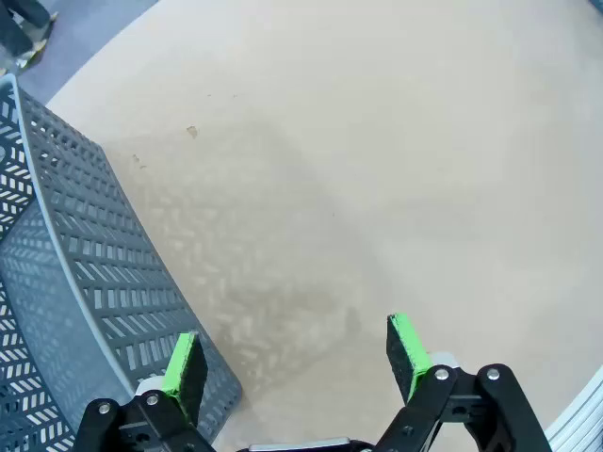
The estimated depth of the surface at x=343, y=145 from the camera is 0.26 meters.
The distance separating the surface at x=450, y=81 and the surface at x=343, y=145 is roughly 0.12 meters.
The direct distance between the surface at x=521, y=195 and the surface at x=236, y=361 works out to 0.27 meters.
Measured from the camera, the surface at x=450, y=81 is 0.26 meters away.
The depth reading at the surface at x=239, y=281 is 0.26 meters.
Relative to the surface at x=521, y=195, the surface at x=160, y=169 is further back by 0.04 meters.
